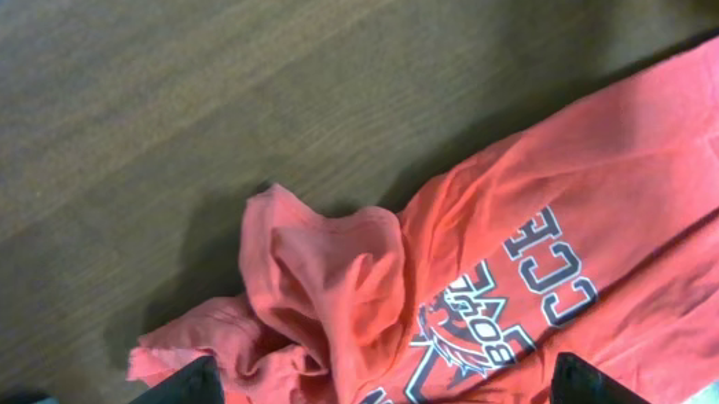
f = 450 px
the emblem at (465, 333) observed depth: 13.4 inches
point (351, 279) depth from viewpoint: 10.7 inches
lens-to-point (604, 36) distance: 14.6 inches
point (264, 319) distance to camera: 11.1 inches
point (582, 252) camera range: 13.9 inches
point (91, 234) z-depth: 13.0 inches
